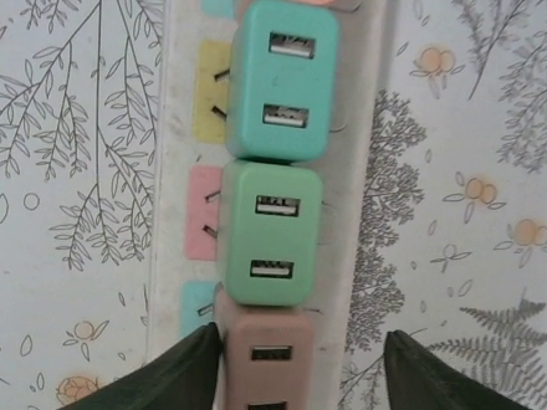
If a laser pointer held at the long white plastic power strip put its dot on the green plug @ x=269, y=232, in which direction across the image was it shining, left or right? left
If you crop this photo from the bottom edge upward, is the long white plastic power strip the last of the two to be cut away, compared with the green plug @ x=269, y=232? yes
If the brown square plug @ x=267, y=378 and the long white plastic power strip traded places, would the brown square plug @ x=267, y=378 end up to the right or left of the long white plastic power strip? right
